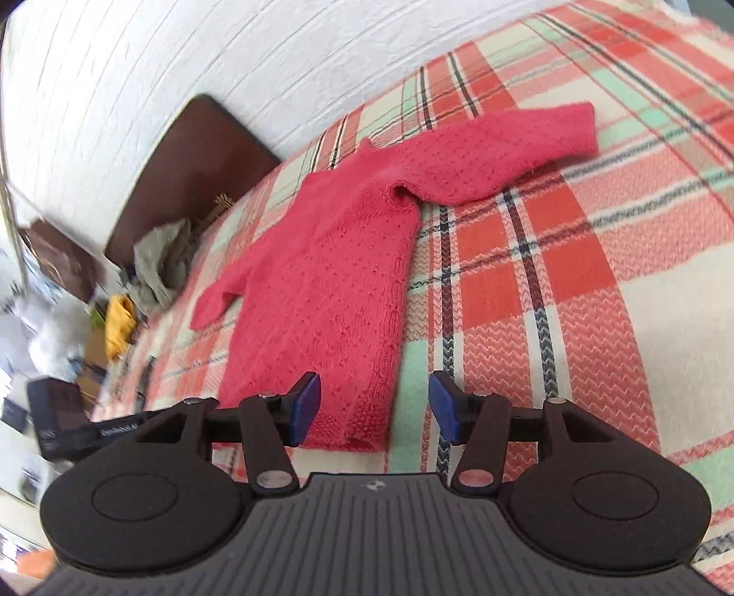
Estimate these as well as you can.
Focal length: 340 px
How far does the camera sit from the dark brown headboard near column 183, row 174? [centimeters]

68.2 centimeters

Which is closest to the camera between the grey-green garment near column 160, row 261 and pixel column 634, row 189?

Pixel column 634, row 189

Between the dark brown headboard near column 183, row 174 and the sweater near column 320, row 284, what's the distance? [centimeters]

64.3 centimeters

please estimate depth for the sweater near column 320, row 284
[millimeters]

275 millimeters

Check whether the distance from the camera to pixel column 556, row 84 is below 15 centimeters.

No

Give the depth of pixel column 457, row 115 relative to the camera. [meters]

0.302 meters

